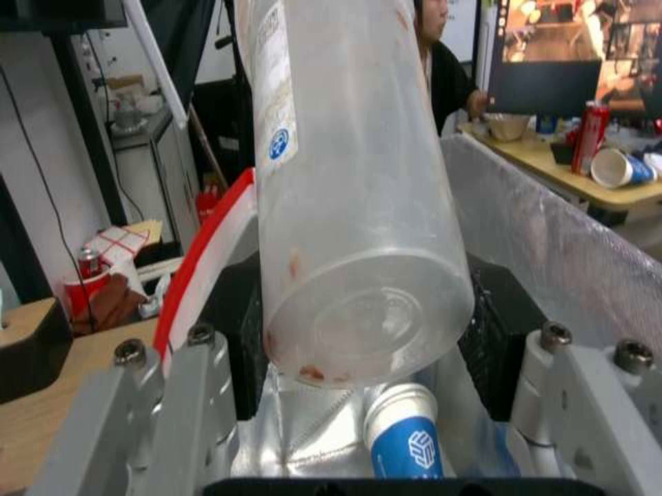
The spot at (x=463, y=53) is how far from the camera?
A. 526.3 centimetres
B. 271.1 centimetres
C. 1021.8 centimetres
B
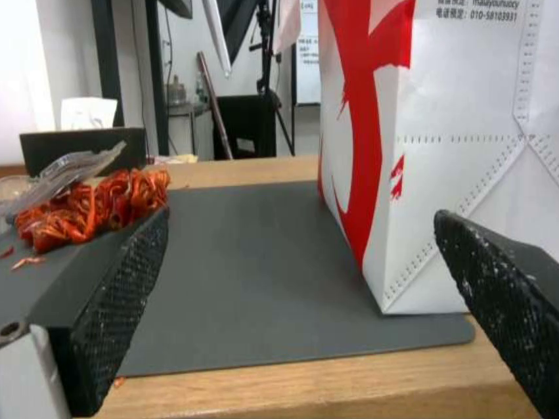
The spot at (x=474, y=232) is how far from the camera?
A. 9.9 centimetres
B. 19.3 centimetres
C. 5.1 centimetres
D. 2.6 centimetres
A
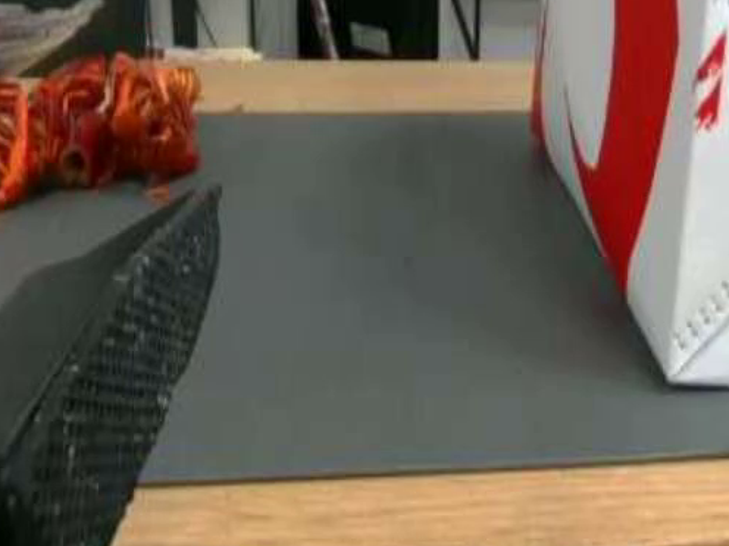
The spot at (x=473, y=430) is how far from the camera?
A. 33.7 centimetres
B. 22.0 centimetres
B
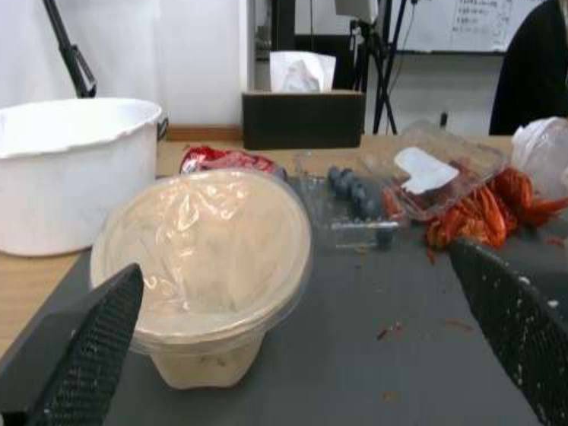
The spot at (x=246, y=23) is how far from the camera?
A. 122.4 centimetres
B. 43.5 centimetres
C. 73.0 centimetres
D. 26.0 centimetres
C
